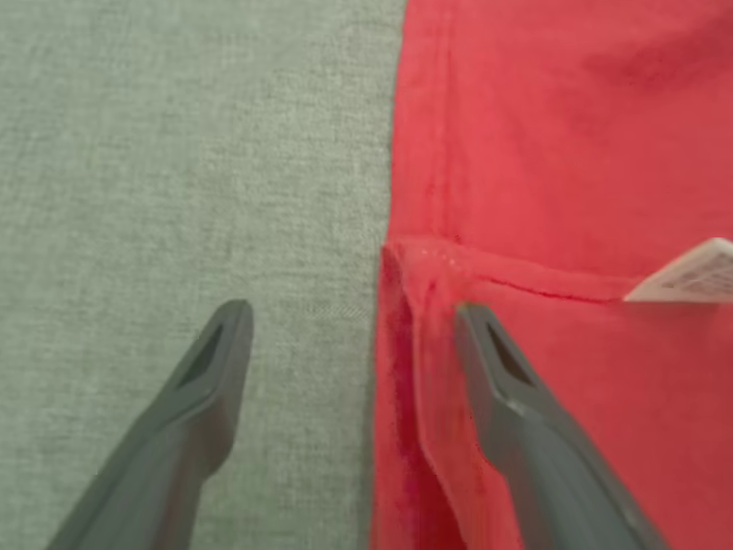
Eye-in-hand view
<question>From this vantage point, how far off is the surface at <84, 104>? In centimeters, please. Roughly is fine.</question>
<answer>14</answer>
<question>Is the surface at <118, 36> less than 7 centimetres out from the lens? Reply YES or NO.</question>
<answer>NO</answer>
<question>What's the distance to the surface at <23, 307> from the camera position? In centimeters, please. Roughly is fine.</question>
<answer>11</answer>
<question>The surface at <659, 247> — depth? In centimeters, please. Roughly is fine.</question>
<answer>15</answer>
